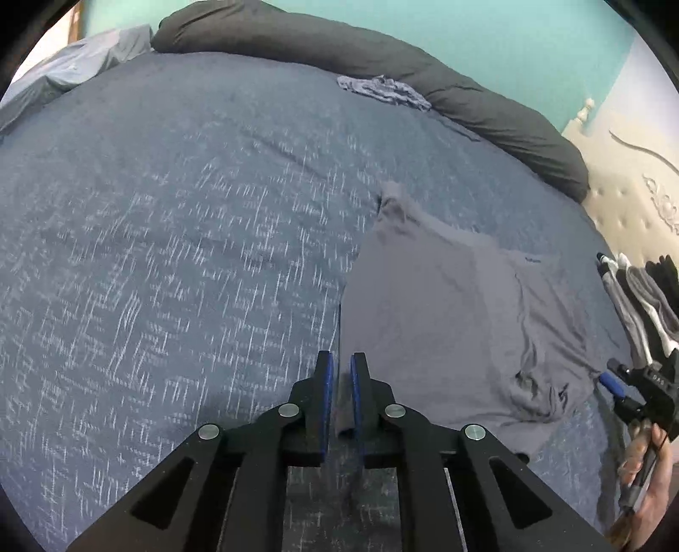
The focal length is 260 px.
How much distance separates the camera from the surface at <462, 446>? In cm, please.
6.0 centimetres
need distance the surface at <462, 446> to the surface at <419, 229>
In cm, please.
19.8 centimetres
Estimate how far the surface at <276, 323> lies from the surface at <506, 202> in the physical scene. In cm, please.
47.5 centimetres
Can you tell me whether the surface at <469, 299> or the surface at <276, 323> is closer to the camera?
the surface at <276, 323>
Need depth of the surface at <506, 202> from the camera. In cm, please.
40.6 centimetres
What is the depth value of the surface at <272, 139>? In cm, please.
24.6 centimetres
From the camera's viewpoint, is the surface at <332, 103> closer in than the surface at <419, 229>? True or false?
false
Please compute the straight-line distance between the surface at <469, 299> and the surface at <272, 139>. In cm, please.
25.6 centimetres
